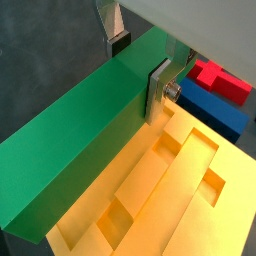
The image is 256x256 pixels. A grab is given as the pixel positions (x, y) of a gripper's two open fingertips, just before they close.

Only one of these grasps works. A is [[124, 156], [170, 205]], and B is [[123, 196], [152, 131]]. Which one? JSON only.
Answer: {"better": "A", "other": "finger_hits_object"}

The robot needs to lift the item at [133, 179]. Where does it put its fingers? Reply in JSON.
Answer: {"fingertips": [[127, 166], [159, 202]]}

